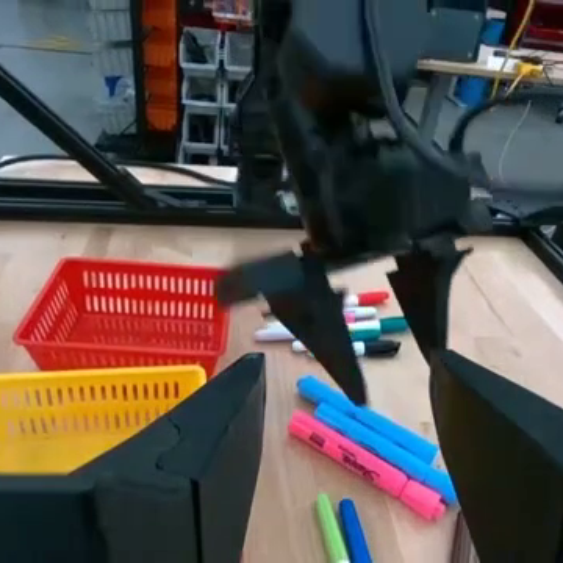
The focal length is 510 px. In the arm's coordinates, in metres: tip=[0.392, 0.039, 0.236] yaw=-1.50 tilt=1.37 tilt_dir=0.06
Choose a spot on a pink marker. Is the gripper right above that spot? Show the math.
Pink marker: pixel (308, 429)
Spot straight below the gripper: below the picture
Error right in the picture ≈ 0.013 m
Error up in the picture ≈ 0.175 m
Picture right, in the arm's axes = (cos(yaw), sin(yaw)) = (cos(-1.50), sin(-1.50)) = (0.071, -0.997)
Picture up, in the arm's axes = (-sin(yaw), cos(yaw)) = (0.997, 0.071)
Move = error right × picture right + error up × picture up = 0.013 × (0.071, -0.997) + 0.175 × (0.997, 0.071) = (0.175, -0.001) m
Target = tip + move = (0.392, 0.039) + (0.175, -0.001) = (0.567, 0.038) m
Distance to move = √(0.175² + (-0.001)²) = 0.175 m
Lined up (within 0.02 m)? 0.175 ≥ 0.02, so no
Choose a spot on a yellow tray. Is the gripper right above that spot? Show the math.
Yellow tray: pixel (33, 423)
Spot straight below the gripper: below the picture
Error right in the picture ≈ -0.179 m
Error up in the picture ≈ 0.160 m
Picture right, in the arm's axes = (cos(yaw), sin(yaw)) = (cos(-1.50), sin(-1.50)) = (0.071, -0.997)
Picture up, in the arm's axes = (-sin(yaw), cos(yaw)) = (0.997, 0.071)
Move = error right × picture right + error up × picture up = -0.179 × (0.071, -0.997) + 0.160 × (0.997, 0.071) = (0.147, 0.190) m
Target = tip + move = (0.392, 0.039) + (0.147, 0.190) = (0.539, 0.229) m
Distance to move = √(0.147² + 0.190²) = 0.240 m
Lined up (within 0.02 m)? 0.240 ≥ 0.02, so no
